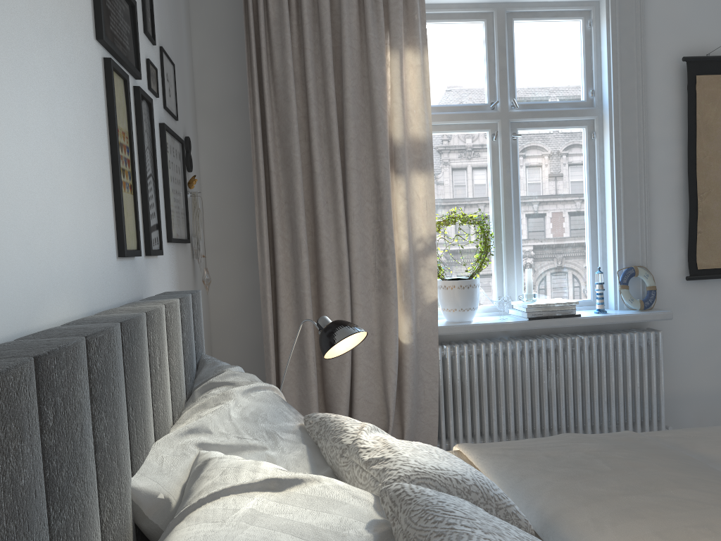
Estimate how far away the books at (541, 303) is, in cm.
314.1
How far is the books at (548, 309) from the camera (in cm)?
314.2
